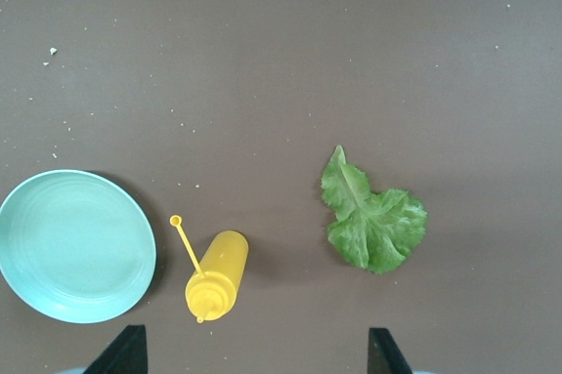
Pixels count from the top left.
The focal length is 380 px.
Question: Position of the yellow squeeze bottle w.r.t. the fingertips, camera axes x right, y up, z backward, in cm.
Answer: (-5.5, -1.8, -17.6)

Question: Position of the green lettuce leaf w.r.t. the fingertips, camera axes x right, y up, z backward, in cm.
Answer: (12.3, 1.8, -31.1)

